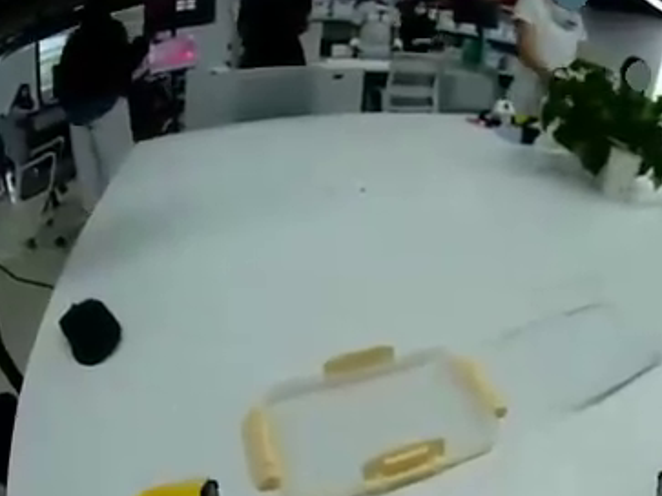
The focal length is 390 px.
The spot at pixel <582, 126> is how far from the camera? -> ~69.4cm
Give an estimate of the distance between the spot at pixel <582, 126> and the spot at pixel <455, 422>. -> ~74.2cm
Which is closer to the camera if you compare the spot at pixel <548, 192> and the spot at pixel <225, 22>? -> the spot at pixel <548, 192>
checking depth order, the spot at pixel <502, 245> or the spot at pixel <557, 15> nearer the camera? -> the spot at pixel <502, 245>
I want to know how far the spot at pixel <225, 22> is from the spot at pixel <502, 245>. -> ~448.9cm
